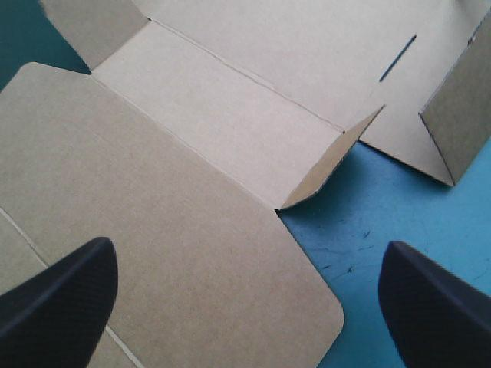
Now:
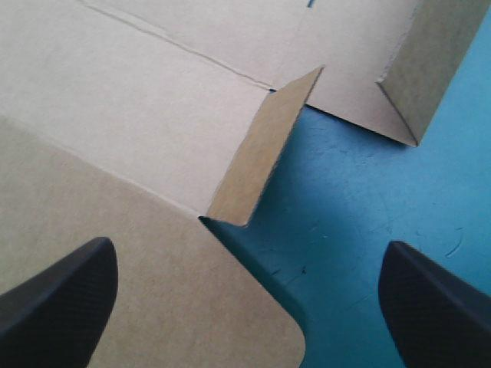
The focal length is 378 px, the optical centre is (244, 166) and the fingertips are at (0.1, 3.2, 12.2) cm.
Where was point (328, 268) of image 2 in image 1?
[371, 271]
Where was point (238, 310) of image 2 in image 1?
[293, 284]
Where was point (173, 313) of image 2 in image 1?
[241, 278]
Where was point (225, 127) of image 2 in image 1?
[305, 152]
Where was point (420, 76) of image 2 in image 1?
[453, 122]
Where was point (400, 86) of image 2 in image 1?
[436, 122]
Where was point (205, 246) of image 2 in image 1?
[275, 231]
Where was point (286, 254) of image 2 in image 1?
[338, 254]
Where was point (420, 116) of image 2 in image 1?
[455, 156]
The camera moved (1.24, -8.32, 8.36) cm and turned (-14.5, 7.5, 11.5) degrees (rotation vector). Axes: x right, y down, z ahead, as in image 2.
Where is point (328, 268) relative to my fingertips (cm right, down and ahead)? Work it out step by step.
In image 1: (371, 271)
Lens distortion: small
Corrected for the turn = (371, 271) rotated by (14.5, -7.5, -11.5) degrees = (323, 151)
Disparity in y = 151 - 268 = -117 px
Pixels from centre = 151 - 166 = -15 px
Depth = (focal length * move down - pixels from centre * move ahead) / disparity = (378 * (-8.32) - (-15) * 8.36) / (-117) = (-3144.96 - (-125.4)) / (-117) = -3019.56 / (-117) = 25.8 cm
Right of the camera = (x - centre x) * depth / focal length = (328 - 244) * 25.8 / 378 = 5.7 cm
Down from the camera = (y - centre y) * depth / focal length = (268 - 166) * 25.8 / 378 = 7.0 cm
From the fingertips = (right, down, depth) - fingertips = (5.7, 7.0, 25.8) - (0.1, 3.2, 12.2) = (5.6, 3.8, 13.6) cm
Would the fingertips close on that exact spot? no
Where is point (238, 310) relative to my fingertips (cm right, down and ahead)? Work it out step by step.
In image 1: (293, 284)
Lens distortion: small
Corrected for the turn = (293, 284) rotated by (14.5, -7.5, -11.5) degrees = (254, 178)
Disparity in y = 178 - 310 = -132 px
Pixels from centre = 178 - 166 = 12 px
Depth = (focal length * move down - pixels from centre * move ahead) / disparity = (378 * (-8.32) - 12 * 8.36) / (-132) = (-3144.96 - 100.32) / (-132) = -3245.28 / (-132) = 24.6 cm
Right of the camera = (x - centre x) * depth / focal length = (238 - 244) * 24.6 / 378 = -0.4 cm
Down from the camera = (y - centre y) * depth / focal length = (310 - 166) * 24.6 / 378 = 9.4 cm
From the fingertips = (right, down, depth) - fingertips = (-0.4, 9.4, 24.6) - (0.1, 3.2, 12.2) = (-0.5, 6.2, 12.4) cm
Would the fingertips close on that exact spot? no
